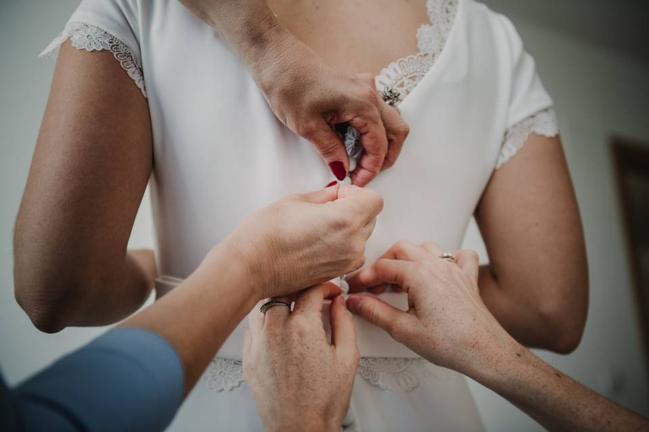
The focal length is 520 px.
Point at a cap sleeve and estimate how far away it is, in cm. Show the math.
Position in the image: (524, 98)
Endpoints: (505, 16), (524, 144)
Span in pixels = sqrt((524 - 505)^2 + (144 - 16)^2) = 129 px
True span ≈ 13.5 cm
Distance = focal length * true span / span in pixels = 520 * 13.5 / 129 = 54.4 cm
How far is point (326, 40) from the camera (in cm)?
45.0
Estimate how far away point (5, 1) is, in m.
0.69
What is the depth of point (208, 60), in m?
0.41
